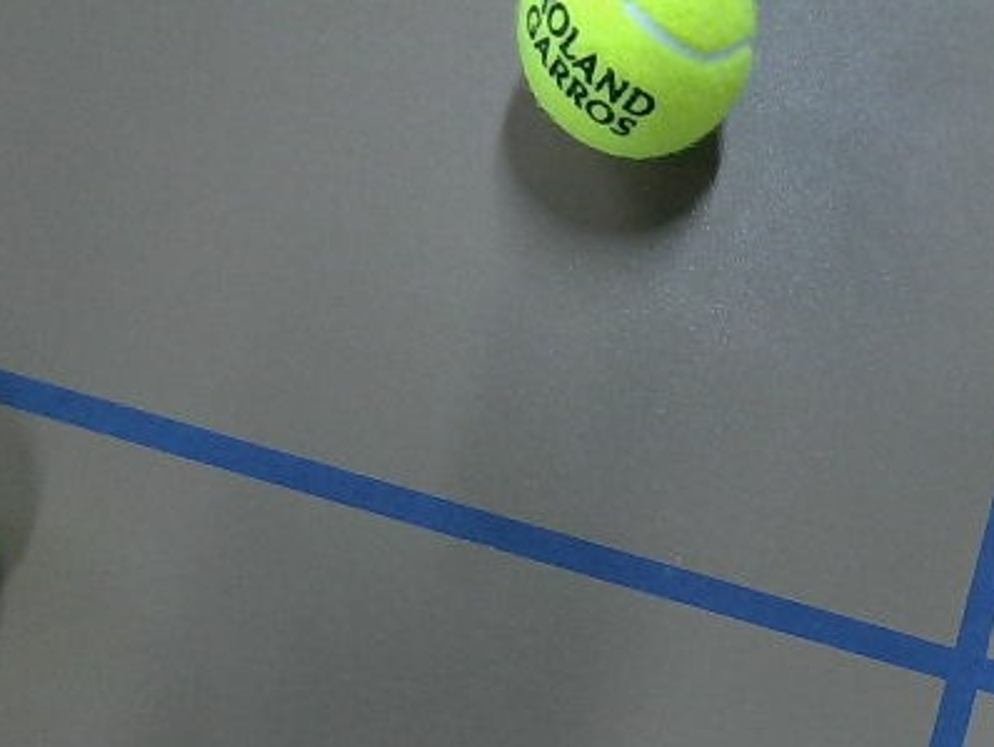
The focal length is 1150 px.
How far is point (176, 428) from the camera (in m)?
0.346
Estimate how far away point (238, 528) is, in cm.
34.5
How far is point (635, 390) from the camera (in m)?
0.357
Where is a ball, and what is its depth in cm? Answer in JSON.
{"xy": [638, 11], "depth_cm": 30.4}
